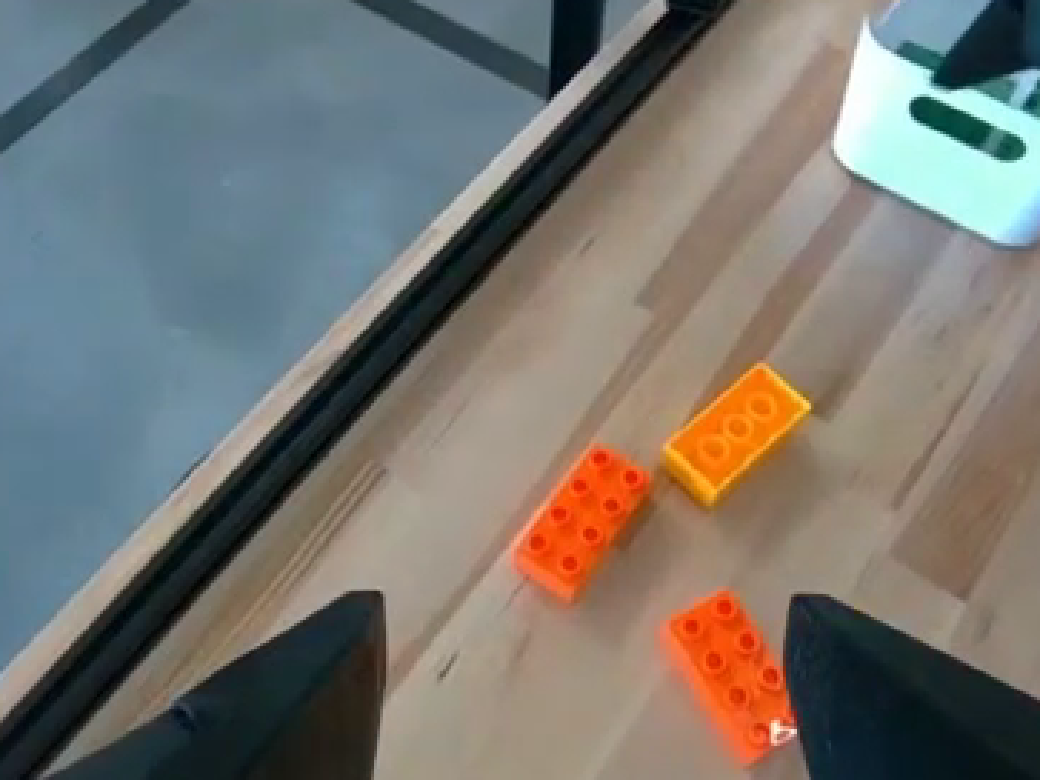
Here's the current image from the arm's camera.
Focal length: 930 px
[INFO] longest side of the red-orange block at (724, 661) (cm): 6.3
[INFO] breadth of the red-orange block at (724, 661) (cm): 3.2
